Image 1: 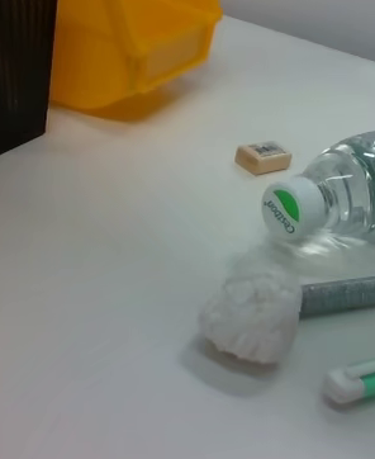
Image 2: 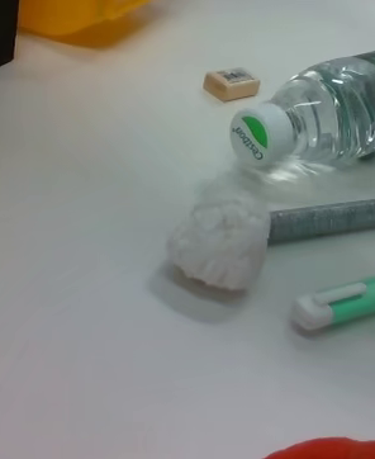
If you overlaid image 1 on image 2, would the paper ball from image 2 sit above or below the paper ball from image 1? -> Above
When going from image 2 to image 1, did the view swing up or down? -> Up
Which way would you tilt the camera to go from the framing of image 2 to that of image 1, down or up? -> Up
